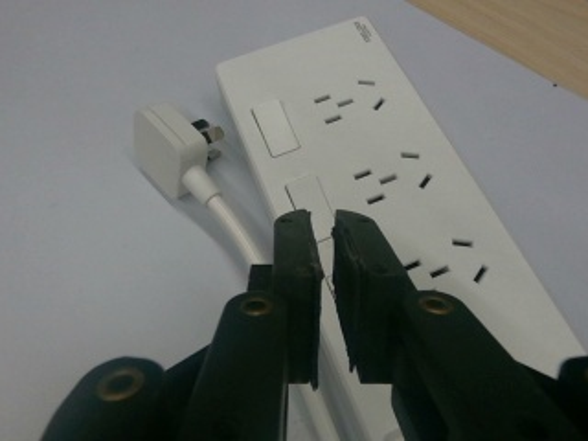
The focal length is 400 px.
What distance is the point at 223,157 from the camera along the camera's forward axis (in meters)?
0.209

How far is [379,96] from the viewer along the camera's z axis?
188 mm

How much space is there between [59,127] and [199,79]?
0.083m

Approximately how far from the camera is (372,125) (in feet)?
0.596

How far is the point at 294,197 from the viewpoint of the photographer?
0.169 m

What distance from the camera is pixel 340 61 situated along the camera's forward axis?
197 millimetres

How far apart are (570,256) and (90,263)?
0.726 ft

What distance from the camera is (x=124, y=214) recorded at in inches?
7.81

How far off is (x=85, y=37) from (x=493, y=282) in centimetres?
26.9

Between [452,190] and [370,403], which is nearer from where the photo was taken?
[370,403]

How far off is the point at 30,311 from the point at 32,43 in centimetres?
17.7

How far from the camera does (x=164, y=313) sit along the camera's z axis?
0.178 metres

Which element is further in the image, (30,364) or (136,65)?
(136,65)

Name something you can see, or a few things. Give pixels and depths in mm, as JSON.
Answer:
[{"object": "switch", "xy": [307, 197], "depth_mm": 169}]

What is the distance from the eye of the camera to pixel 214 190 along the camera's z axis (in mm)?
178

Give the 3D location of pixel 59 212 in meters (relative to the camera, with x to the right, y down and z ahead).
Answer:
(-0.120, -0.004, 0.200)

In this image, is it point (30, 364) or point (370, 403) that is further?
point (30, 364)

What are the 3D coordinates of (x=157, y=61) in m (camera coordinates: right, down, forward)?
(-0.083, -0.096, 0.238)
